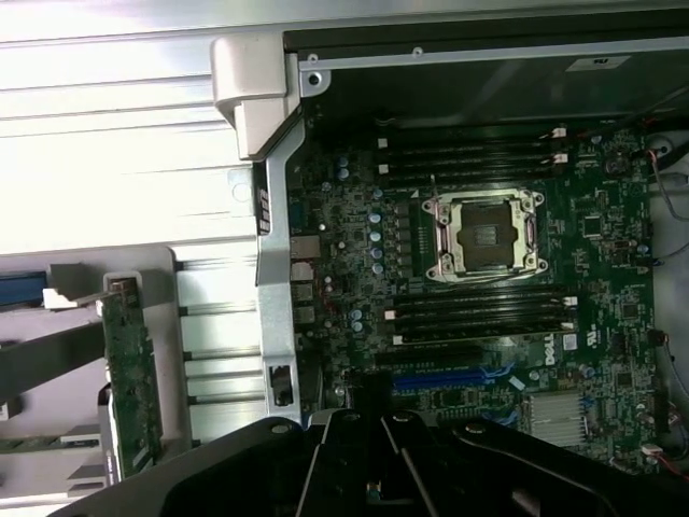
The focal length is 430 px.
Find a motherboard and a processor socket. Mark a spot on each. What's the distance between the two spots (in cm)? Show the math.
Motherboard: pixel (472, 263), depth ≈ 35.1 cm
Processor socket: pixel (484, 226), depth ≈ 35.1 cm
Difference across the image ≈ 3.2 cm
Depth difference = 35.1 − 35.1 = 0.0 cm
Straight-line distance = √(difference across the image² + depth difference²) = √(3.2² + 0.0²) = 3.2 cm
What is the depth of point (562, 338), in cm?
35.8
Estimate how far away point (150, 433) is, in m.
0.334
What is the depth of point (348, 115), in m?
0.302
